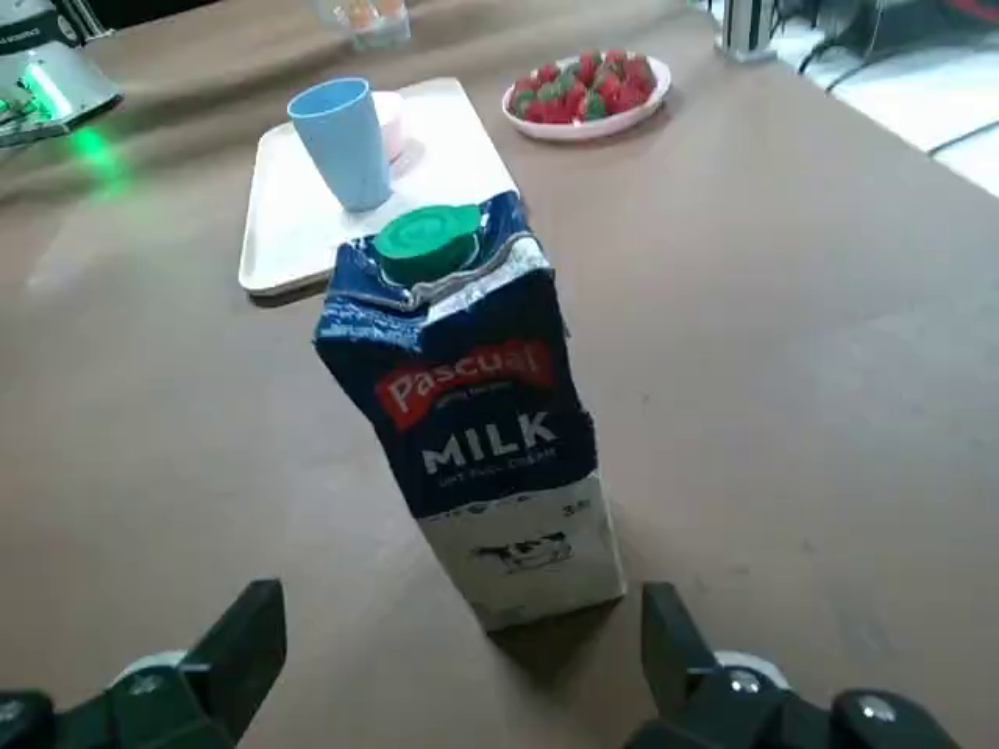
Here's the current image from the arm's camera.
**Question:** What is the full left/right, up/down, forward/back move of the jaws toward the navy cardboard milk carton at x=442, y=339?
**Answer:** left 0.7 centimetres / up 6.3 centimetres / forward 1.5 centimetres

